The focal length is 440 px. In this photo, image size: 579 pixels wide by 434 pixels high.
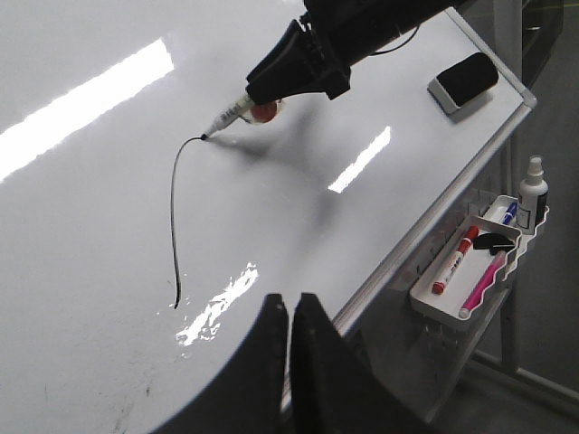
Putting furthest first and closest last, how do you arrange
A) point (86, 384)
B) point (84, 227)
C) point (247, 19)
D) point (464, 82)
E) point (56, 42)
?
1. point (464, 82)
2. point (247, 19)
3. point (56, 42)
4. point (84, 227)
5. point (86, 384)

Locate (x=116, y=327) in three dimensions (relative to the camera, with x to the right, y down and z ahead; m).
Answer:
(-0.139, 0.103, 0.359)

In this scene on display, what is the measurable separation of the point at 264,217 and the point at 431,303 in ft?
0.996

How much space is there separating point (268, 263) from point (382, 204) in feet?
0.515

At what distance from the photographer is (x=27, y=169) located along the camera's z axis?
0.366 meters

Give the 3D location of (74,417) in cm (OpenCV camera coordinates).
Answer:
(-15.8, 16.0, 33.0)

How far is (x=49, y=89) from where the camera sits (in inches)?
15.42

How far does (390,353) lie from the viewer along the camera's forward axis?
62.3 cm

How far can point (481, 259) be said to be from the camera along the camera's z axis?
0.662 metres

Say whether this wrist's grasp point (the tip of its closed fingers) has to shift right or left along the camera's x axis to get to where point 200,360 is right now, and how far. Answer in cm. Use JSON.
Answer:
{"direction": "left", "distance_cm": 7.5}

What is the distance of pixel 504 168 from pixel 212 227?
0.584m

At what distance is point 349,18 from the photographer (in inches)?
13.75

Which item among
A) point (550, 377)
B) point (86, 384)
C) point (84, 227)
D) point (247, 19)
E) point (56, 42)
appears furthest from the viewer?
point (550, 377)

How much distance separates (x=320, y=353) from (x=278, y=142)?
0.401 m

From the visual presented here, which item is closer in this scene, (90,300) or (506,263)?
(90,300)

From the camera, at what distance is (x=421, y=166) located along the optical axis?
0.548 metres

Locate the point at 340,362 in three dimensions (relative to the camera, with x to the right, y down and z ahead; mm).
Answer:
(9, 30, 82)

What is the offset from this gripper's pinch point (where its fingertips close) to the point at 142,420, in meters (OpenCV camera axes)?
(-0.113, 0.137, 0.229)

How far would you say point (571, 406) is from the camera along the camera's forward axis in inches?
44.32

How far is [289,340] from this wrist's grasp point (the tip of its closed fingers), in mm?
32

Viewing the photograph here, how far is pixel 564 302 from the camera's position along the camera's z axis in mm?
1350

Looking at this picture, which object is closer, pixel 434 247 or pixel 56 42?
pixel 56 42

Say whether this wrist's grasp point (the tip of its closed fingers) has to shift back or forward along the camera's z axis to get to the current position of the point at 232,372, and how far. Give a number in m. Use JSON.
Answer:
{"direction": "back", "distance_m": 0.039}

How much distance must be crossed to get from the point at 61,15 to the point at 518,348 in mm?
1180

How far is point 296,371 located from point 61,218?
331 millimetres

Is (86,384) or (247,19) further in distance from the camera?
(247,19)

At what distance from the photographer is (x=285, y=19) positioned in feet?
1.736
